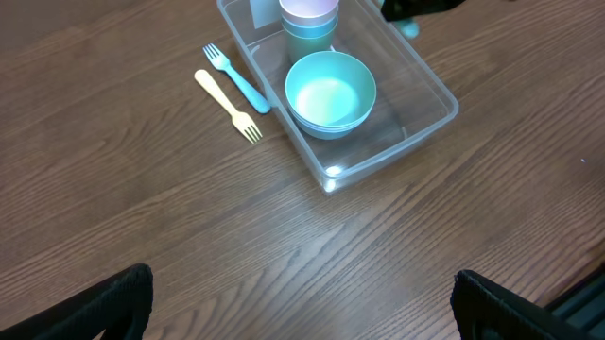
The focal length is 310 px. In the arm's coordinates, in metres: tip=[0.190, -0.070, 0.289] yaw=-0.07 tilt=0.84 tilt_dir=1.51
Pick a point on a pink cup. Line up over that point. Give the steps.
Pink cup: pixel (312, 13)
Going straight down, the gripper lands at: (302, 289)
Offset right in the image ≈ 0.008 m
Offset up in the image ≈ 0.317 m
Image right, in the arm's axes = (cos(yaw), sin(yaw)) = (cos(-0.07), sin(-0.07)) = (0.998, -0.070)
Image up, in the arm's axes = (-sin(yaw), cos(yaw)) = (0.070, 0.998)
Move = offset right · image right + offset up · image up = 0.008 · (0.998, -0.070) + 0.317 · (0.070, 0.998) = (0.030, 0.316) m
New position = tip + move = (0.190, -0.070) + (0.030, 0.316) = (0.220, 0.246) m
Length of the move = √(0.030² + 0.316²) = 0.317 m
Lined up already (within 0.02 m)? 0.317 ≥ 0.02, so no
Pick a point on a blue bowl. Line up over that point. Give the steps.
Blue bowl: pixel (301, 31)
Going straight down, the gripper lands at: (302, 289)
Offset right in the image ≈ -0.006 m
Offset up in the image ≈ 0.310 m
Image right, in the arm's axes = (cos(yaw), sin(yaw)) = (cos(-0.07), sin(-0.07)) = (0.998, -0.070)
Image up, in the arm's axes = (-sin(yaw), cos(yaw)) = (0.070, 0.998)
Move = offset right · image right + offset up · image up = -0.006 · (0.998, -0.070) + 0.310 · (0.070, 0.998) = (0.016, 0.310) m
New position = tip + move = (0.190, -0.070) + (0.016, 0.310) = (0.206, 0.240) m
Length of the move = √(0.016² + 0.310²) = 0.310 m
Lined up already (within 0.02 m)? 0.310 ≥ 0.02, so no
